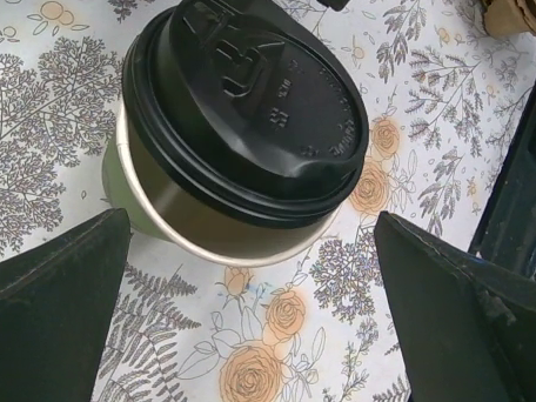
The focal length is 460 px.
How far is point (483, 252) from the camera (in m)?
0.371
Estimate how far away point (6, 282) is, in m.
0.085
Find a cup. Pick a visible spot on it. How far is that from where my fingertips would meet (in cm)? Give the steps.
Where the fingertips would meet: pixel (252, 222), depth ≈ 14.9 cm
Cup: pixel (235, 153), depth ≈ 12.8 cm
Ahead = object depth - fingertip depth = 12.8 - 14.9 = -2.1 cm
Right of the fingertips ≈ -0.4 cm
Down from the fingertips ≈ -2.2 cm
Total distance = √(ahead² + right² + down²) = √((-2.1)² + (-0.4)² + (-2.2)²) = 3.1 cm
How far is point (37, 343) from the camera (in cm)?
8.9
